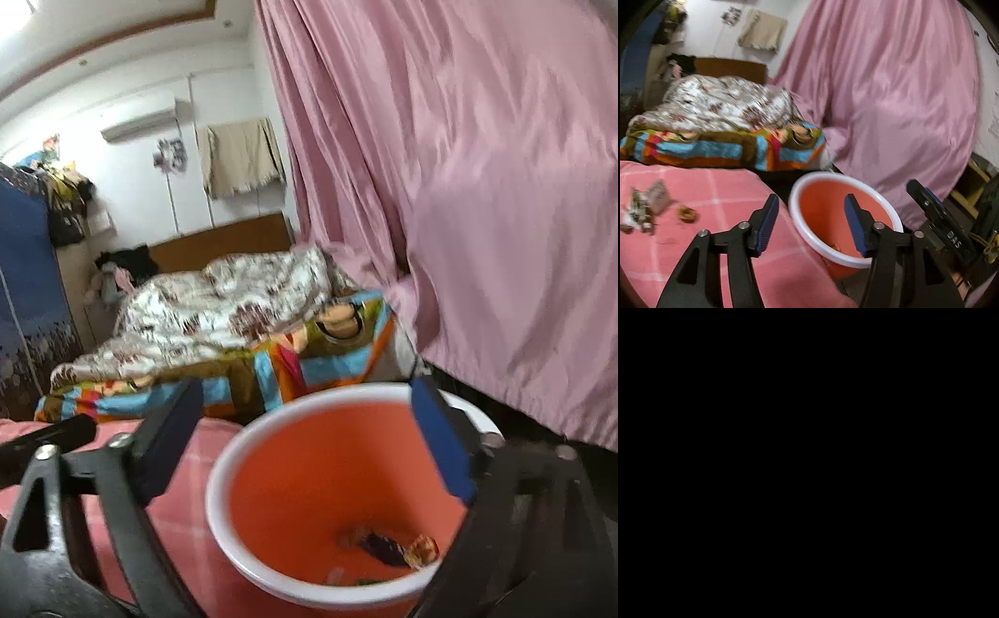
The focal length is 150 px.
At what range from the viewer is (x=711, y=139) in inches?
18.41

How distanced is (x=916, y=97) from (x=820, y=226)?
645 mm

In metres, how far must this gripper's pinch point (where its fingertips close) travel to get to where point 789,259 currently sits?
0.096

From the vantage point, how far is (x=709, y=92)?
2.554ft

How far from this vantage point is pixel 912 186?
131 millimetres

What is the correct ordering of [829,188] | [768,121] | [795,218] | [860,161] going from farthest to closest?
[768,121] > [860,161] > [829,188] > [795,218]

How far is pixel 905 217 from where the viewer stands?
18.22 inches

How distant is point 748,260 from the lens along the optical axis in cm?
5.0

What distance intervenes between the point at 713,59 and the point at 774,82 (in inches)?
45.67

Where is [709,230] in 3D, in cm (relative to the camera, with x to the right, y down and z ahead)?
(-12.4, 8.7, 13.1)

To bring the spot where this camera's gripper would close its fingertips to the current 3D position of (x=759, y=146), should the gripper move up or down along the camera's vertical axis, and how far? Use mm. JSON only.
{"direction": "up", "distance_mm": 89}

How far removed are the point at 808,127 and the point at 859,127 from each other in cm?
34.7

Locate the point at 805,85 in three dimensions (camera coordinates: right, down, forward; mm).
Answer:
(-45, -760, 1348)

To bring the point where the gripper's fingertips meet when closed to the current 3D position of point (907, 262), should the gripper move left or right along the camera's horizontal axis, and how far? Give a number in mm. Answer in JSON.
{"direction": "right", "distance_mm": 53}

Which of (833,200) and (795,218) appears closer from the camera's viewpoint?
(795,218)

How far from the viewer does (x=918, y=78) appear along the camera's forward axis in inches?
17.82

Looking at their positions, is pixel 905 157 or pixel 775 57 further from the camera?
pixel 775 57

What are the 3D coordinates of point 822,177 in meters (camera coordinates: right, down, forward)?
(0.032, 0.049, 0.385)

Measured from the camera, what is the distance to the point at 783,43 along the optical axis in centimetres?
181.1

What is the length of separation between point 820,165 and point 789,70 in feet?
4.094

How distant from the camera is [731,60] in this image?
1665mm

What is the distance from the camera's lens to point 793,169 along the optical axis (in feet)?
2.336

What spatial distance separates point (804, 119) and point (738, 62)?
6.071 ft

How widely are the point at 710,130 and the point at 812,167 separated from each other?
1.722 ft

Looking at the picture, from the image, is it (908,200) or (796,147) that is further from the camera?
(796,147)

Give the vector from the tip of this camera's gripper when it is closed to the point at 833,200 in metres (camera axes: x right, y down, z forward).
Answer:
(0.070, 0.085, 0.286)

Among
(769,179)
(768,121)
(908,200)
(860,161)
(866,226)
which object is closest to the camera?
(866,226)
